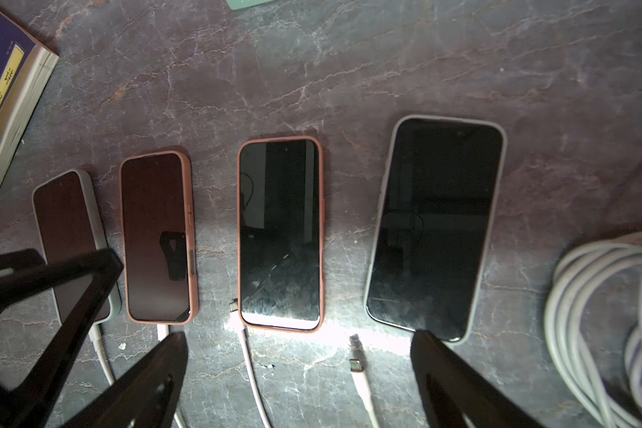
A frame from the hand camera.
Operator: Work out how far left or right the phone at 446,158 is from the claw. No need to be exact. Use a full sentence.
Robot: The left-right offset of the phone at 446,158 with respect to the end effector is 0.11 m to the right.
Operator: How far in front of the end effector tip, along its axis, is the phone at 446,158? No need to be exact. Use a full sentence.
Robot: Counting only the direction the gripper points, the phone at 446,158 is ahead of the jaw tips by 0.11 m.
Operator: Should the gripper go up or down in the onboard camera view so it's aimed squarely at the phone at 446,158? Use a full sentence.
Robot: For pointing at the phone at 446,158, the required shift in the wrist image is up.
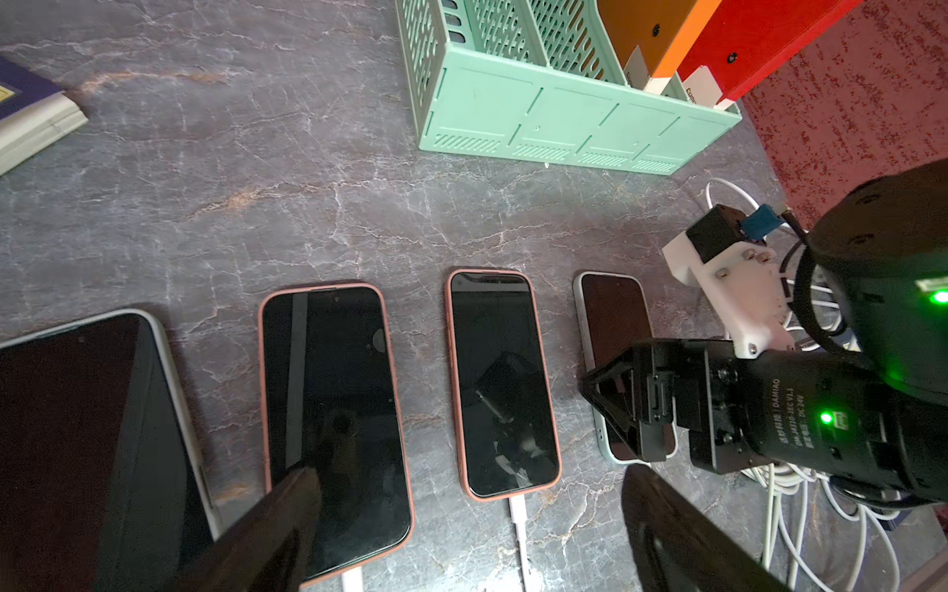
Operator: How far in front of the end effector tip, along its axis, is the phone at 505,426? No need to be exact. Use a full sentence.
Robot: Counting only the direction the gripper points, the phone at 505,426 is ahead of the jaw tips by 0.11 m.
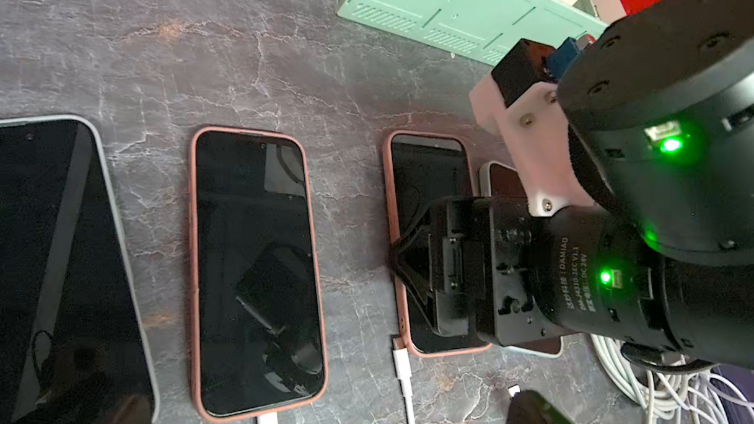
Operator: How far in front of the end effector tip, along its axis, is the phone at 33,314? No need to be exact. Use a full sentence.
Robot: Counting only the direction the gripper points, the phone at 33,314 is ahead of the jaw tips by 0.08 m.
